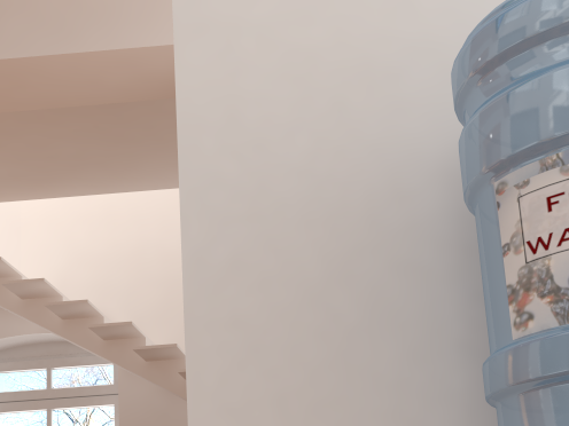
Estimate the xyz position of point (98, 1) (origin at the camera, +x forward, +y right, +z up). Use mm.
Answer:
(4341, -776, 876)

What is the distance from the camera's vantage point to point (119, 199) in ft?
27.2

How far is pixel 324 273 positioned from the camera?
4.49ft

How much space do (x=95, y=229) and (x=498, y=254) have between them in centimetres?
740

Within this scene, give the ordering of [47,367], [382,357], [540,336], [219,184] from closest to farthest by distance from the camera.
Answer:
1. [540,336]
2. [382,357]
3. [219,184]
4. [47,367]

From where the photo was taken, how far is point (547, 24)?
39.8 inches

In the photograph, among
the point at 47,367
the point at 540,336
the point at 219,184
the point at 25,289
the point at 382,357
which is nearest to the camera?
the point at 540,336

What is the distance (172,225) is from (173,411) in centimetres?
151

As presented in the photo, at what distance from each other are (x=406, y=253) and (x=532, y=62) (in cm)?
41

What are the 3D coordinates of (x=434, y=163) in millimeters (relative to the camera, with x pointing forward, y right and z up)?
(1406, 206, 68)

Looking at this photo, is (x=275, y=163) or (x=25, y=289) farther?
(x=25, y=289)

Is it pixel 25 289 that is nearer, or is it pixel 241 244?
pixel 241 244

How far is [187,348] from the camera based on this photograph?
53.0 inches

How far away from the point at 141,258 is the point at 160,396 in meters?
1.13

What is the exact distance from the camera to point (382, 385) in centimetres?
131

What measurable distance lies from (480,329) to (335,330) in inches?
7.5

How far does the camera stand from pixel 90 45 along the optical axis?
4282 millimetres

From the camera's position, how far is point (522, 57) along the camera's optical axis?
104 cm

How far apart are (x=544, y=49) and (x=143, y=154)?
5.48 meters

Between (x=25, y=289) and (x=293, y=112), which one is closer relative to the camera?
(x=293, y=112)

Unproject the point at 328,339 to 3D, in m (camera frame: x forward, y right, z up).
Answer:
(1.34, 0.06, -0.17)

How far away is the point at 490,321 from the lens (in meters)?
1.06

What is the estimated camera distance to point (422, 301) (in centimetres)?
134
